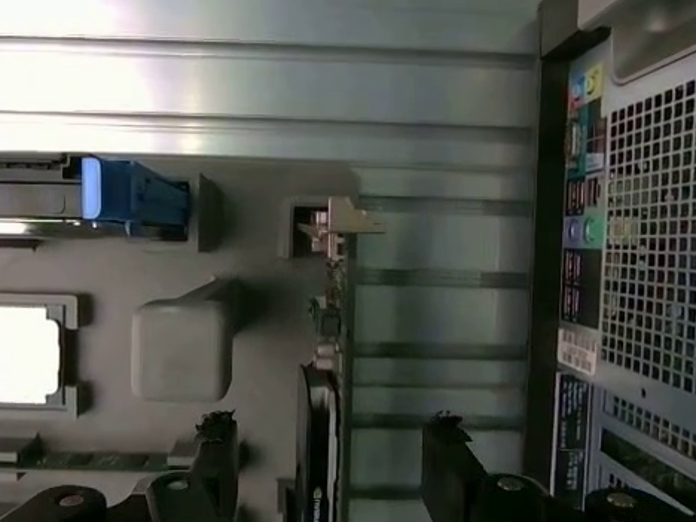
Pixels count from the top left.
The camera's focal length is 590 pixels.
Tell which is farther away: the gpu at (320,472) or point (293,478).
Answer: point (293,478)
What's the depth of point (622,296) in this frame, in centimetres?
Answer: 25.8
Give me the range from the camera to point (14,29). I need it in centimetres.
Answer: 29.9
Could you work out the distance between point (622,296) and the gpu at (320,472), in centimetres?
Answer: 14.7
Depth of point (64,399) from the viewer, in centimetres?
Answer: 29.2
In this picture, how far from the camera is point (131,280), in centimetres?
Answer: 30.4
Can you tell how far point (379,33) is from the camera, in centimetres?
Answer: 31.5
